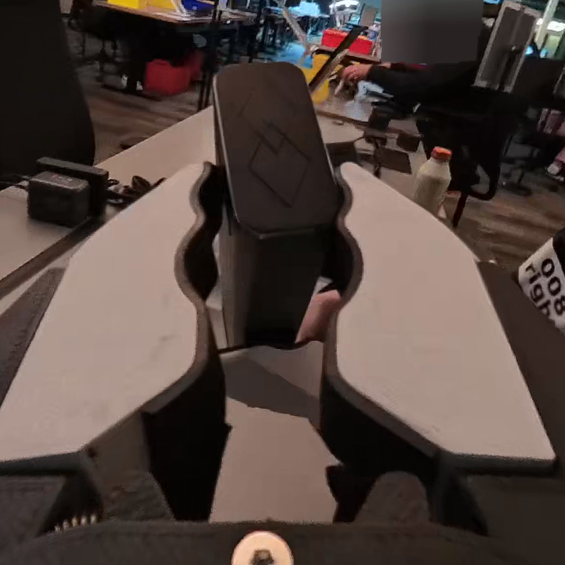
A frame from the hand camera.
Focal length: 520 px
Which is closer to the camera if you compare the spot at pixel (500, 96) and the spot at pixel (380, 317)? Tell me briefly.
Should be the spot at pixel (380, 317).

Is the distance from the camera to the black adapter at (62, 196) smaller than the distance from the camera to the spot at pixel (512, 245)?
yes

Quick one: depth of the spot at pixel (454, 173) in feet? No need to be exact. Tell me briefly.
Maybe 7 feet.

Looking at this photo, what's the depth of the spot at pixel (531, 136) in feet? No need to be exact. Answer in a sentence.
It's roughly 15 feet from the lens.

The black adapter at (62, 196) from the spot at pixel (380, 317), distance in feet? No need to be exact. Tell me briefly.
Somewhere around 2 feet.

